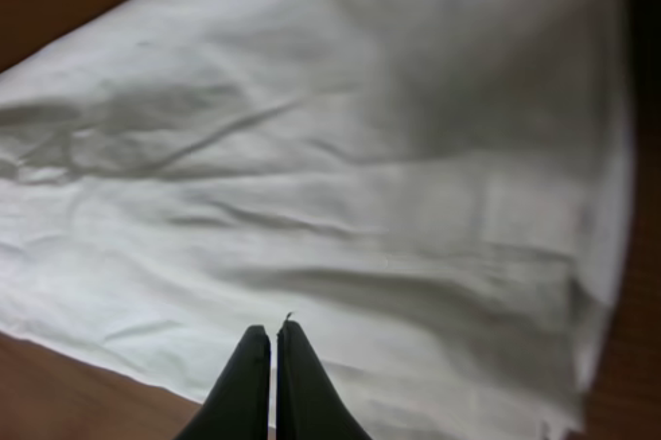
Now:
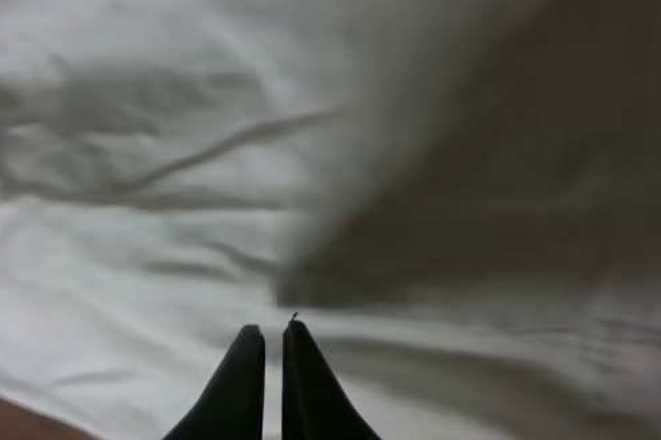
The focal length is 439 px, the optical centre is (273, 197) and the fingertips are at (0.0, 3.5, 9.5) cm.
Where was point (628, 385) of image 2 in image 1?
[514, 293]
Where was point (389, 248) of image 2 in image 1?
[336, 197]
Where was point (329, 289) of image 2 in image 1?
[297, 231]
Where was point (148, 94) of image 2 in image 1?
[167, 103]
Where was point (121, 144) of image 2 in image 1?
[150, 137]
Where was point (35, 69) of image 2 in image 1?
[90, 90]
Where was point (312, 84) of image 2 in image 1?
[275, 88]
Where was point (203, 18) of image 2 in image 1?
[203, 49]
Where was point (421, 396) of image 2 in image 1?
[369, 311]
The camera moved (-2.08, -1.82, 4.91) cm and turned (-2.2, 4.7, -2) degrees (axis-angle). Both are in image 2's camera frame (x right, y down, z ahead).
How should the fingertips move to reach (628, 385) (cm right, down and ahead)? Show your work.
Same point in image 1: (514, 293)
Lens distortion: small
With the camera's turn undone = (514, 293) rotated by (2.2, -4.7, 2) degrees = (464, 279)
Disparity in x = 464 - 628 = -164 px
Pixels from centre = 464 - 273 = 191 px
Depth = (focal length × move right - pixels from centre × move ahead) / disparity = (439 × (-2.08) - 191 × 4.91) / (-164) = (-913.12 - 937.81) / (-164) = -1850.93 / (-164) = 11.3 cm
Right of the camera ≈ 9.3 cm
Down from the camera ≈ 4.9 cm
From the fingertips = (right, down, depth) - fingertips = (9.3, 4.9, 11.3) - (0.0, 3.5, 9.5) = (9.3, 1.4, 1.8) cm
Between the fingers? no
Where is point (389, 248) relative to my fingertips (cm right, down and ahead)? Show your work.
Same point in image 1: (336, 197)
Lens distortion: small
With the camera's turn undone = (336, 197) rotated by (2.2, -4.7, 2) degrees = (300, 182)
Disparity in x = 300 - 389 = -89 px
Pixels from centre = 300 - 273 = 27 px
Depth = (focal length × move right - pixels from centre × move ahead) / disparity = (439 × (-2.08) - 27 × 4.91) / (-89) = (-913.12 - 132.57) / (-89) = -1045.69 / (-89) = 11.7 cm
Right of the camera = (x - centre x) × depth / focal length = (389 - 273) × 11.7 / 439 = 3.1 cm
Down from the camera = (y - centre y) × depth / focal length = (248 - 197) × 11.7 / 439 = 1.4 cm
From the fingertips = (right, down, depth) - fingertips = (3.1, 1.4, 11.7) - (0.0, 3.5, 9.5) = (3.1, -2.1, 2.2) cm
Between the fingers? no
